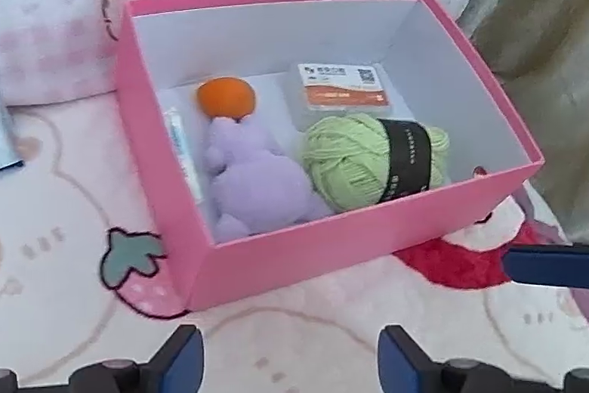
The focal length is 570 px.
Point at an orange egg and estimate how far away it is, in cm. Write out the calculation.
Pixel: (223, 96)
Opposite edges: (196, 98), (255, 98)
Size in the image = 255 - 196 = 59 px
Physical size ≈ 5.0 cm
Distance = focal length · physical size / size in the image = 570 · 5.0 / 59 = 48.3 cm
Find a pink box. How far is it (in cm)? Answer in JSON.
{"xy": [177, 41], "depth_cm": 42.9}
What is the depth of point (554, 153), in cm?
75.7
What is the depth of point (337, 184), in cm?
42.2
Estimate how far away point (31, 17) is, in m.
0.379
